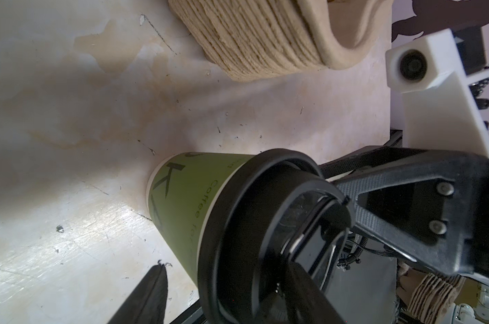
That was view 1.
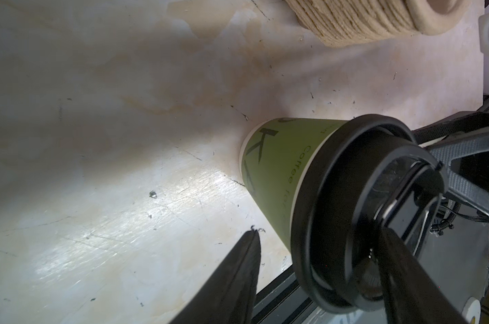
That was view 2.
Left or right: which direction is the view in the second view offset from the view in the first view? left
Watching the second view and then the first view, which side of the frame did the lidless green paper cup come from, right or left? right
